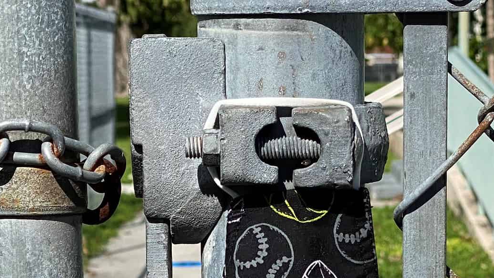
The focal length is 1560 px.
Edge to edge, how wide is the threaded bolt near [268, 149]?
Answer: Approximately 0.9 centimetres
